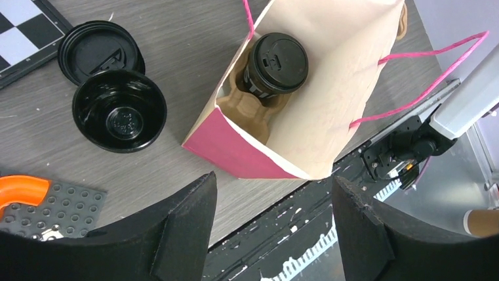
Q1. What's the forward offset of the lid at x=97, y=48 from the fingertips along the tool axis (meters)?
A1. Something like 0.249 meters.

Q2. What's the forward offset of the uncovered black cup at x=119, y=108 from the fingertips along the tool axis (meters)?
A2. Something like 0.198 meters.

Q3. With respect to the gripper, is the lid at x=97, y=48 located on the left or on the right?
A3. From what I can see, left.

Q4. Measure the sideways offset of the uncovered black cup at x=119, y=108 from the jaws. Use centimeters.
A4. My estimate is 21.0 centimeters left.

